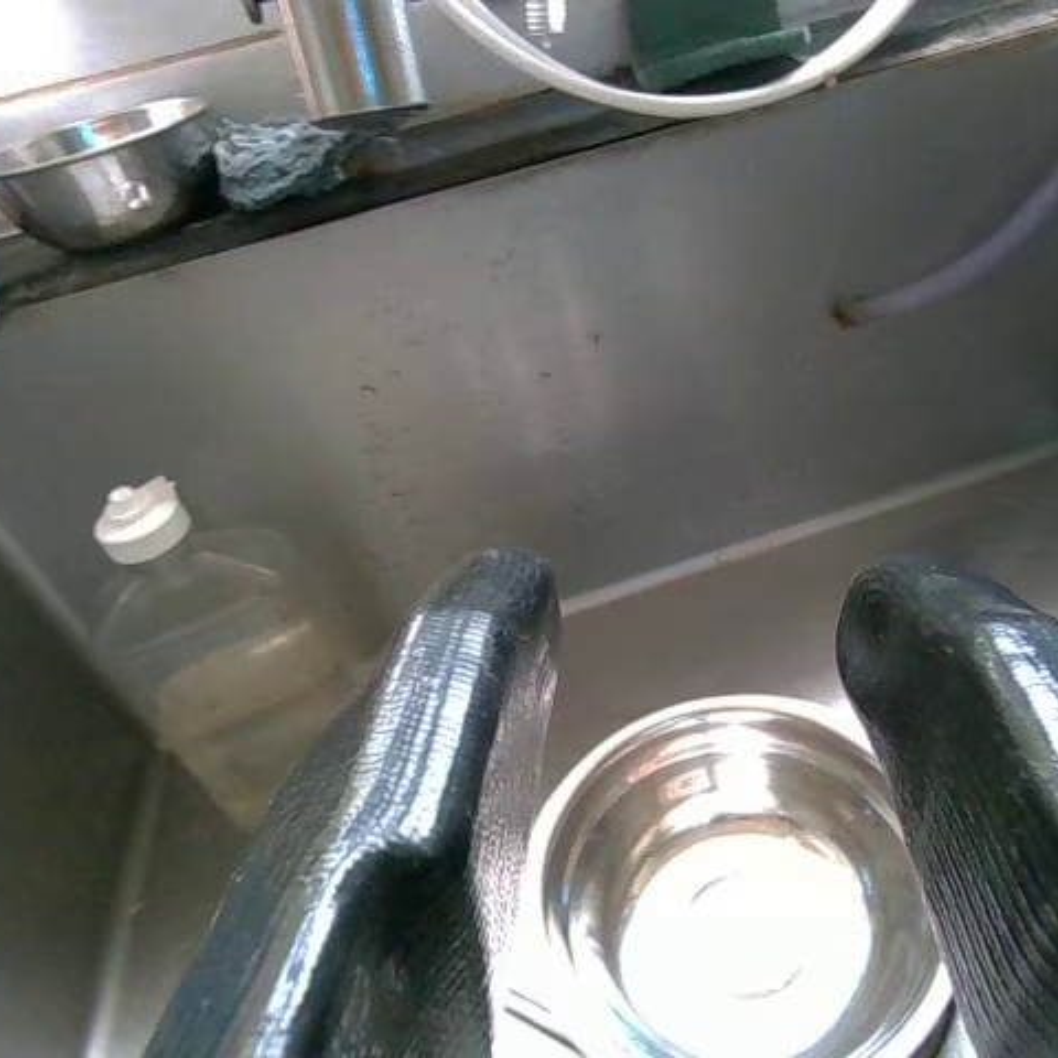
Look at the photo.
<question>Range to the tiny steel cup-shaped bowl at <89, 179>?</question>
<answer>29.4 centimeters</answer>
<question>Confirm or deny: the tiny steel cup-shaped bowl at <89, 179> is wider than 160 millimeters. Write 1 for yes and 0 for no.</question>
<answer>0</answer>
